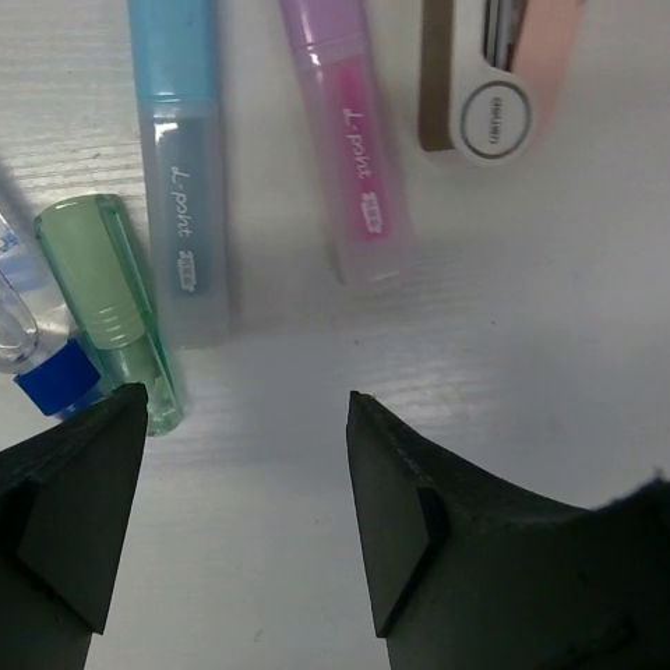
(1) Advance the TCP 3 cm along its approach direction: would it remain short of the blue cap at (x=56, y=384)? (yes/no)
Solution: No.
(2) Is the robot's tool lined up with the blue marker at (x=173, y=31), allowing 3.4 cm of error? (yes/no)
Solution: No.
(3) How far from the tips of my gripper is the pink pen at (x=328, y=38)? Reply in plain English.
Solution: 10.6 cm in a straight line.
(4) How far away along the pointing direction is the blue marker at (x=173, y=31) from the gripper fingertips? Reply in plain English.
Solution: The blue marker at (x=173, y=31): 8.0 cm.
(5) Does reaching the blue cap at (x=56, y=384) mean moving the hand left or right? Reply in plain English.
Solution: Left, that's it.
